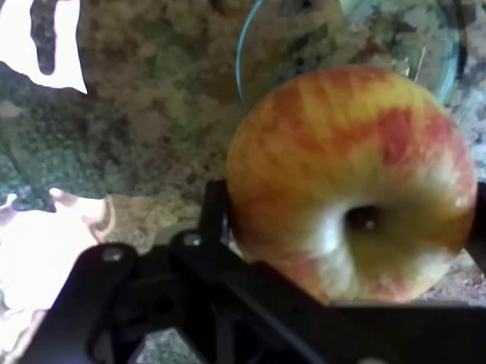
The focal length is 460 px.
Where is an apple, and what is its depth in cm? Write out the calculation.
Pixel: (351, 179)
Endpoints: (227, 185), (476, 182)
Size in the image = √((476 - 227)² + (185 - 182)²) = 249 px
Actual size ≈ 7.5 cm
Depth = focal length · actual size / size in the image = 460 · 7.5 / 249 = 13.9 cm
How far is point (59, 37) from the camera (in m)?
0.174
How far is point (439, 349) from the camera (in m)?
0.084
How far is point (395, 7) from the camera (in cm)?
17.3
